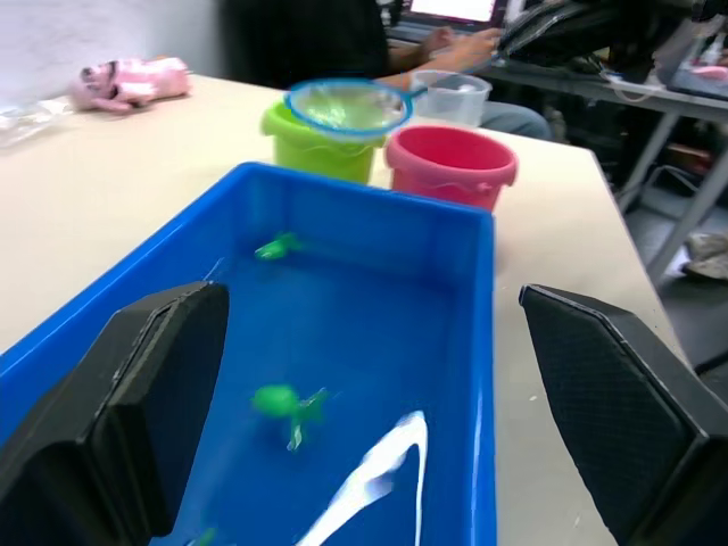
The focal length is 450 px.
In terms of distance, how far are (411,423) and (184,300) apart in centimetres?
19.5

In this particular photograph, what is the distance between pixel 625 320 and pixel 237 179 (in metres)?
0.291

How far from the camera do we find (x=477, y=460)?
0.547ft

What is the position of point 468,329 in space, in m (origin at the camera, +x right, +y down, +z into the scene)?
(0.057, 0.030, 0.237)

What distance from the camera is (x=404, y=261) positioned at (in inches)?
13.74

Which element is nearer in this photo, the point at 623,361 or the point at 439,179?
the point at 623,361

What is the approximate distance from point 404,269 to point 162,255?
0.580 feet

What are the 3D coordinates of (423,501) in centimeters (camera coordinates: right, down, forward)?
(3.1, 11.1, 21.5)

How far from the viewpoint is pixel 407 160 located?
14.18 inches

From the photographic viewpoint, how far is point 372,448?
0.232 m

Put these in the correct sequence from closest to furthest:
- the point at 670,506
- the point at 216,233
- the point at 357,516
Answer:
the point at 670,506 → the point at 357,516 → the point at 216,233

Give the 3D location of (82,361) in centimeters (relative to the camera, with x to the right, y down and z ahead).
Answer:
(-3.9, 1.3, 6.3)

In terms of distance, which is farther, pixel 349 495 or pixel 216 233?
pixel 216 233

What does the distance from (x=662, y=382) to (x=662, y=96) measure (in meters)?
1.404

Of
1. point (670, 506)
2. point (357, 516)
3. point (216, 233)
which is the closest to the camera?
point (670, 506)

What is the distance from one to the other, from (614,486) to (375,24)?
113.1cm

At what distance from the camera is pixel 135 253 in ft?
0.794

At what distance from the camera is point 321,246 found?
361 mm

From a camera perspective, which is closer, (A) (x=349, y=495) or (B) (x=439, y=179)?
(A) (x=349, y=495)

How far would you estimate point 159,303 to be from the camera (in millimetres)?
77

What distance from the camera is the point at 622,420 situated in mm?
67

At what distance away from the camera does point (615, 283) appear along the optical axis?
1.368 ft

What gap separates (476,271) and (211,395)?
0.687 feet
